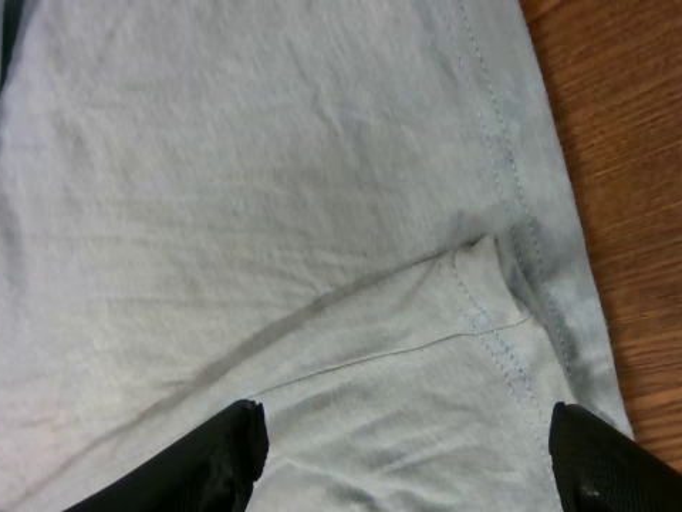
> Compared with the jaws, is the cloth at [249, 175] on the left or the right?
The cloth at [249, 175]? left.
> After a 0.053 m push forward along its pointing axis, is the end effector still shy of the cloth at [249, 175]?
yes
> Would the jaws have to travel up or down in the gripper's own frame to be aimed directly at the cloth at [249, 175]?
It's up in the gripper's frame.
